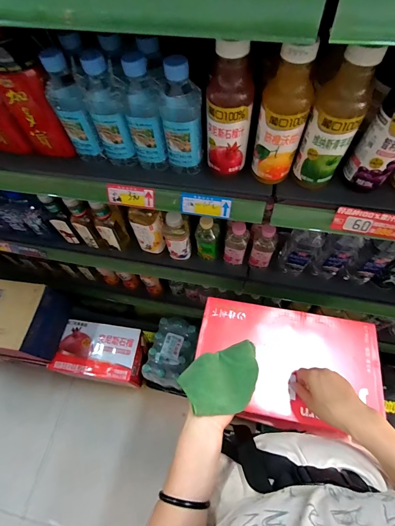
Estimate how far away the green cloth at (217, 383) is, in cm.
45.9
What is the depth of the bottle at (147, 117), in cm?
42.9
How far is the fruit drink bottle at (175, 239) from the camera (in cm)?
72.0
